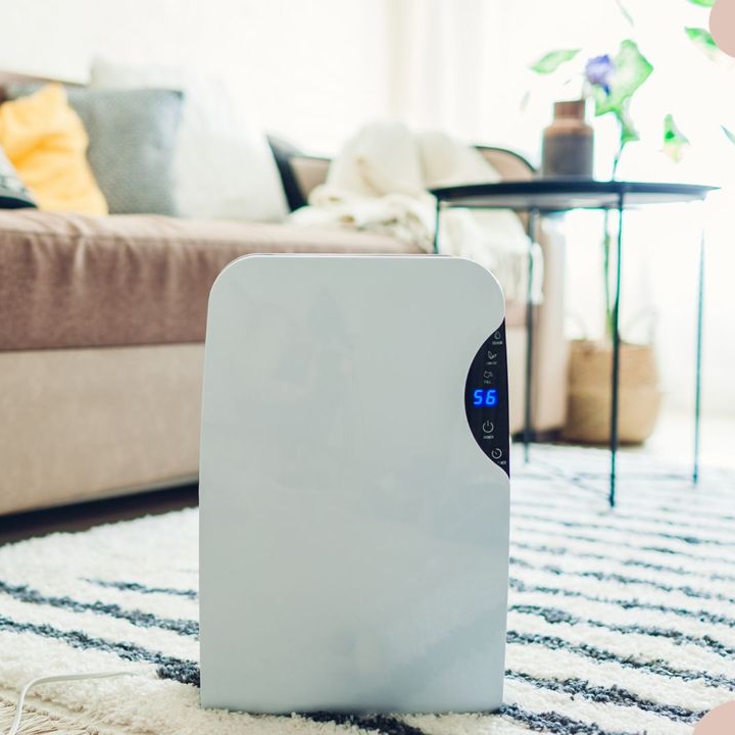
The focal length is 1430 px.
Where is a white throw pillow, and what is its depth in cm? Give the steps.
Location: (208, 145)
Edges: (104, 59), (277, 222)
Span in the image = sqrt((277 - 104)**2 + (222 - 59)**2) = 238 px
Actual span ~ 50.3 cm
Depth = focal length * actual span / span in the image = 1430 * 50.3 / 238 = 302.2 cm
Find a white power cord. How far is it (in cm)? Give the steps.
Location: (66, 679)
Edges: (17, 703), (151, 670)
Span in the image = sqrt((151 - 17)**2 + (703 - 670)**2) = 138 px
Actual span ~ 13.9 cm
Depth = focal length * actual span / span in the image = 1430 * 13.9 / 138 = 144.0 cm
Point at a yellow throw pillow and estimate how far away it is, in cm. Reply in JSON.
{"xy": [37, 144], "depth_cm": 277.3}
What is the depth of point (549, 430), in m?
3.051
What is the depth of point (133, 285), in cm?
217.2
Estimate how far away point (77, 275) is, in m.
2.086
